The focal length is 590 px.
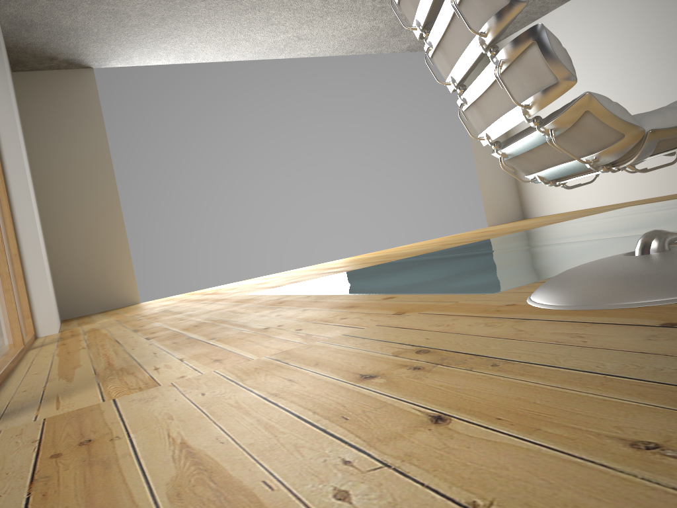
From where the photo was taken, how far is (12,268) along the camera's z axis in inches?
130

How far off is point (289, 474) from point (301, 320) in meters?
1.25

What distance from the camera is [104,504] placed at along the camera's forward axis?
619 mm

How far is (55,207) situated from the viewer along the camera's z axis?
225 inches

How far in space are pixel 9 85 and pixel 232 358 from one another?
3423 millimetres

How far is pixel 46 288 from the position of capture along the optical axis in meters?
3.75

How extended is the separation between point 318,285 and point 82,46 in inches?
146

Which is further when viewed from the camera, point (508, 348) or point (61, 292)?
point (61, 292)

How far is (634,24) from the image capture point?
20.5ft

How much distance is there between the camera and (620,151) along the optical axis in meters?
1.03

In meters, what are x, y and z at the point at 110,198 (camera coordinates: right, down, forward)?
(-2.31, -0.39, 5.95)

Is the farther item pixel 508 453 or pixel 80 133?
pixel 80 133

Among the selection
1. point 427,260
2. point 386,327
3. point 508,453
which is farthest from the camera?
point 427,260

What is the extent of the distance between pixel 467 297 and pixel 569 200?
6392mm

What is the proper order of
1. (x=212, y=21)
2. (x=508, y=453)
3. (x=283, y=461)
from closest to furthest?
(x=508, y=453) < (x=283, y=461) < (x=212, y=21)

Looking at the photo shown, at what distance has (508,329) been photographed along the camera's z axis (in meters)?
1.09

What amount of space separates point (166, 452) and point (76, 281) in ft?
18.1

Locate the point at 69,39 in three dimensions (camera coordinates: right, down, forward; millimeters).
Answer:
(-2391, -1748, 5200)

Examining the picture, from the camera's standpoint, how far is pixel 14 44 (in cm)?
509

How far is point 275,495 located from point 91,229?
5.82 meters

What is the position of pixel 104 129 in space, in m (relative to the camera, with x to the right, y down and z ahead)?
(-2.39, -1.09, 5.98)

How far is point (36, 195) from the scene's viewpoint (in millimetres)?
5425

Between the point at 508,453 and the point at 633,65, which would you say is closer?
the point at 508,453
